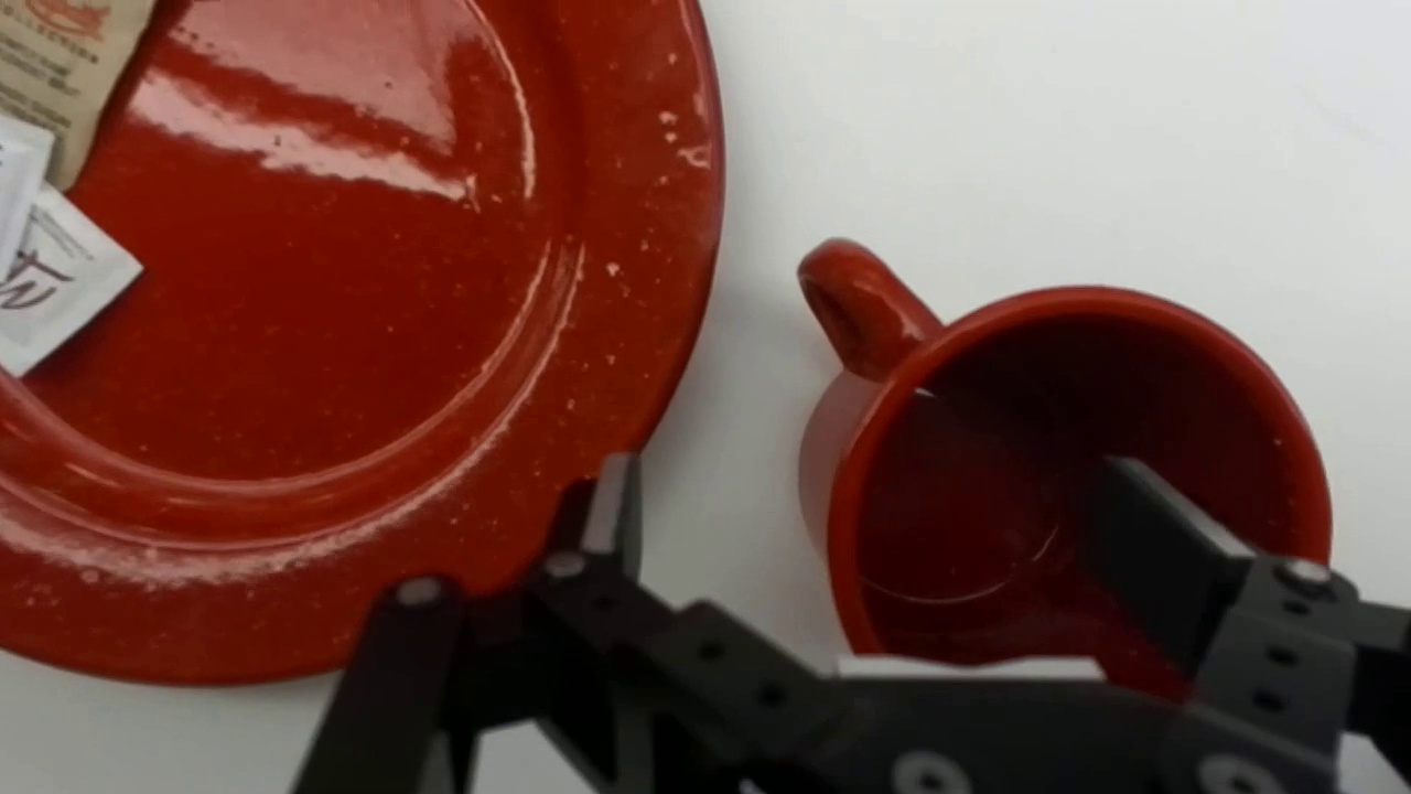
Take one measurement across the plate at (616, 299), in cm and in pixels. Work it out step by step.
Physical size ≈ 16.7 cm
Edge pixels: (71, 342), (695, 342)
Size in the image = 695 - 71 = 624 px
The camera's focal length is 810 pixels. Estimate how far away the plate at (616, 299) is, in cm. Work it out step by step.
Distance = focal length * physical size / size in the image = 810 * 16.7 / 624 = 21.7 cm
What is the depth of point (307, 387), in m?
0.219
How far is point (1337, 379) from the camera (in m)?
0.228
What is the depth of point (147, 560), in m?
0.211
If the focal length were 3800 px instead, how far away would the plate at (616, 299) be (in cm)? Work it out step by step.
Distance = focal length * physical size / size in the image = 3800 * 16.7 / 624 = 101.7 cm
